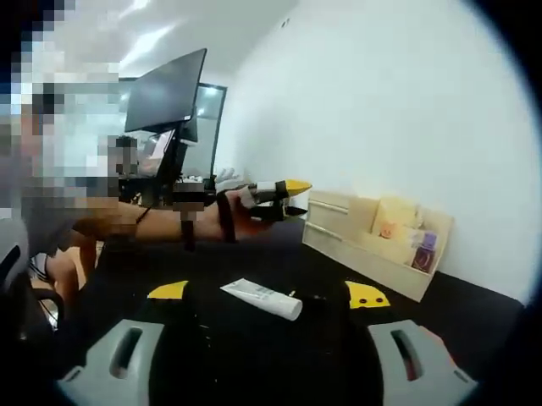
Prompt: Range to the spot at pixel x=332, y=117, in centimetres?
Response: Approx. 64.4 cm

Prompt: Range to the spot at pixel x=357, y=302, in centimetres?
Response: Approx. 7.9 cm

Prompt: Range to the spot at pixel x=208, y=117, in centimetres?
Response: Approx. 236.3 cm

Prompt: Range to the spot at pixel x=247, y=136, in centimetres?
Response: Approx. 142.7 cm

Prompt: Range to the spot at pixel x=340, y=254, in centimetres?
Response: Approx. 36.3 cm

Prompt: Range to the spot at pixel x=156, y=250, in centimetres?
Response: Approx. 29.5 cm

